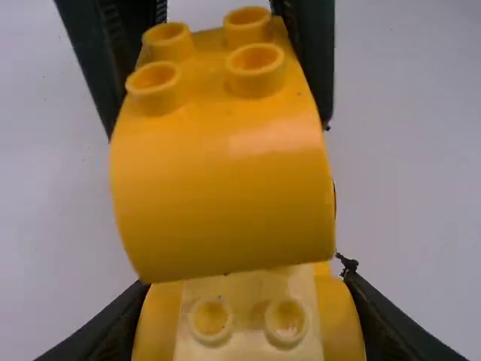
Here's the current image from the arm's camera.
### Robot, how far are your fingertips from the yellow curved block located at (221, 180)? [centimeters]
Roughly 6.2 cm.

